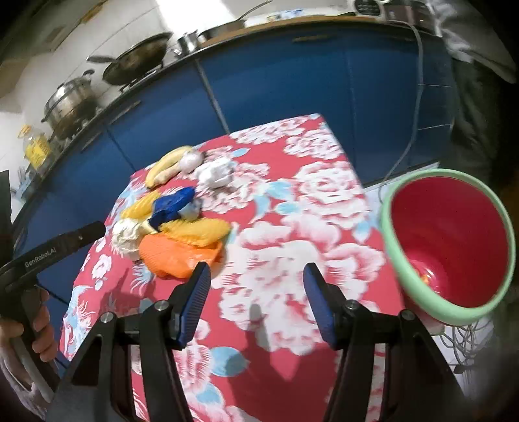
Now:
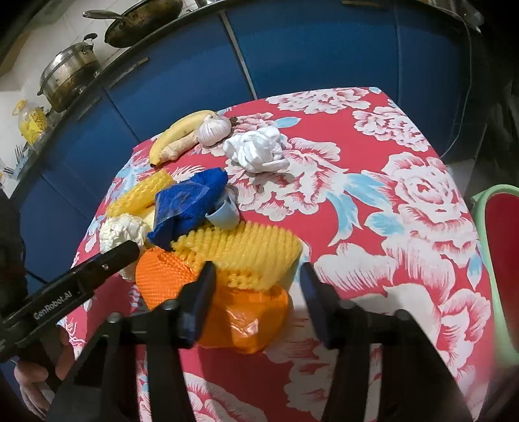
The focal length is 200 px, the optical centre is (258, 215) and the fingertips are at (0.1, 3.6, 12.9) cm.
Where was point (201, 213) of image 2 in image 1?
[177, 209]
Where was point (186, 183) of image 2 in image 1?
[169, 195]
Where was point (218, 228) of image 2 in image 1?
[187, 218]
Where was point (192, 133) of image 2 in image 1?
[176, 164]
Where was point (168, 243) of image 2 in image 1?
[158, 226]
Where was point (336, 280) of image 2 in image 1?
[250, 241]
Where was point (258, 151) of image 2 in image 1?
[211, 174]
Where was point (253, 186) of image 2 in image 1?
[212, 196]
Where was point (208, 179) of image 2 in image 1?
[183, 192]
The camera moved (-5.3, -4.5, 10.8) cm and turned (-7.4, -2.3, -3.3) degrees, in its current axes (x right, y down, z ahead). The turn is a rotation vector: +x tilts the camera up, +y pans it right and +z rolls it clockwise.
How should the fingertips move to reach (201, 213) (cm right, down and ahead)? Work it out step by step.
In image 1: (177, 209)
Lens distortion: small
Without the rotation = (177, 209) rotated by (7.4, 2.3, 3.3) degrees = (186, 179)
Parallax in y = 179 - 213 = -34 px
Pixels from centre = 179 - 215 = -36 px
Depth = (focal length * move down - pixels from centre * move ahead) / parallax = (200 * (-4.5) - (-36) * 10.8) / (-34) = (-900 - (-388.8)) / (-34) = -511.2 / (-34) = 15.0 cm
Right of the camera = (x - centre x) * depth / focal length = (201 - 258) * 15.0 / 200 = -4.3 cm
Down from the camera = (y - centre y) * depth / focal length = (213 - 215) * 15.0 / 200 = -0.1 cm
From the fingertips = (right, down, depth) - fingertips = (-4.3, -0.1, 15.0) - (0.1, 3.6, 12.9) = (-4.4, -3.7, 2.1) cm
Between the fingers? no
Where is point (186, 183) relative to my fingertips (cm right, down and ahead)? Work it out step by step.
In image 1: (169, 195)
Lens distortion: too large to triangulate
Depth ≈ 16.5 cm
Right of the camera ≈ -6.3 cm
Down from the camera ≈ -2.7 cm
From the fingertips = (right, down, depth) - fingertips = (-6.3, -2.7, 16.5) - (0.1, 3.6, 12.9) = (-6.4, -6.3, 3.6) cm
Between the fingers? no
